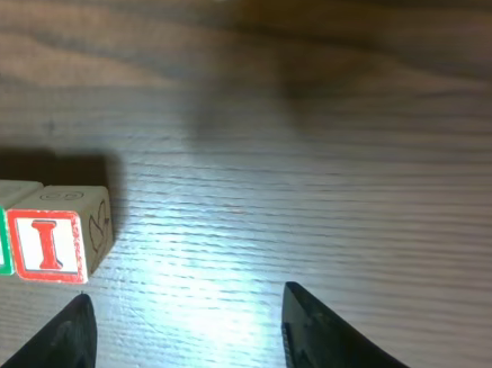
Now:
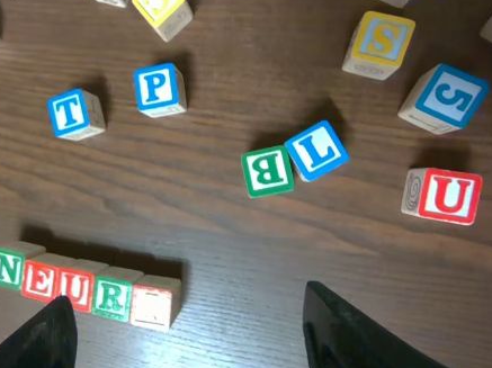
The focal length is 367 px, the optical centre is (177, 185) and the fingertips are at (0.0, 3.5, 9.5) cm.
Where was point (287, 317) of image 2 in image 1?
[302, 228]
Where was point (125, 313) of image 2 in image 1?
[6, 261]
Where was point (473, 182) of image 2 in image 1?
out of view
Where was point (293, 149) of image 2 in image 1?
out of view
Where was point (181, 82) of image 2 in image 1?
out of view
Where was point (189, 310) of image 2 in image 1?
[131, 235]
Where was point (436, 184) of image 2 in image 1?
out of view
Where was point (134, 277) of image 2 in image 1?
[15, 195]
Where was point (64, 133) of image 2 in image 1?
out of view
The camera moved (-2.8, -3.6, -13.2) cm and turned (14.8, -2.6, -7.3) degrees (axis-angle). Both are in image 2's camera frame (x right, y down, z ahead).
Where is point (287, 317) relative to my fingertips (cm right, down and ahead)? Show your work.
In image 1: (302, 228)
Lens distortion: small
Without the rotation = (302, 228) rotated by (-14.8, 2.6, 7.3) degrees = (318, 350)
Disparity in y = 350 - 317 = 33 px
Pixels from centre = 350 - 185 = 165 px
Depth = (focal length * move down - pixels from centre * move ahead) / disparity = (367 * (-3.6) - 165 * (-13.2)) / 33 = (-1321.2 - (-2178)) / 33 = 856.8 / 33 = 26.0 cm
Right of the camera = (x - centre x) * depth / focal length = (287 - 177) * 26.0 / 367 = 7.8 cm
Down from the camera = (y - centre y) * depth / focal length = (317 - 185) * 26.0 / 367 = 9.4 cm
Offset = (right, down, depth) - fingertips = (7.8, 9.4, 26.0) - (0.0, 3.5, 9.5) = (7.8, 5.9, 16.5) cm
Between the fingers? no
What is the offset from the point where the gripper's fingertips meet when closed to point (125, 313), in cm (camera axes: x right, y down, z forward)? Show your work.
In image 1: (6, 261)
Lens distortion: small
Without the rotation = (6, 261) rotated by (-14.8, 2.6, 7.3) degrees = (-2, 341)
Disparity in x = -2 - 125 = -127 px
Pixels from centre = -2 - 177 = -179 px
Depth = (focal length * move right - pixels from centre * move ahead) / disparity = (367 * (-2.8) - (-179) * (-13.2)) / (-127) = (-1027.6 - 2362.8) / (-127) = -3390.4 / (-127) = 26.7 cm
Right of the camera = (x - centre x) * depth / focal length = (125 - 177) * 26.7 / 367 = -3.8 cm
Down from the camera = (y - centre y) * depth / focal length = (313 - 185) * 26.7 / 367 = 9.3 cm
Offset = (right, down, depth) - fingertips = (-3.8, 9.3, 26.7) - (0.0, 3.5, 9.5) = (-3.8, 5.8, 17.2) cm
Between the fingers? no
